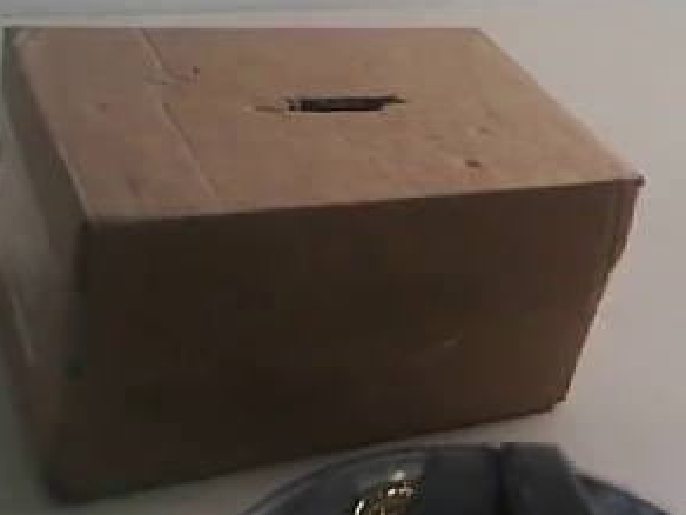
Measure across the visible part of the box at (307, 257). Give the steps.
True span: about 16.3 cm
Edge pixels: (307, 31), (307, 452)
Span in the image = 452 - 31 = 421 px
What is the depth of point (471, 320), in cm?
40.4
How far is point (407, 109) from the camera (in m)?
0.417
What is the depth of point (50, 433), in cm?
35.1
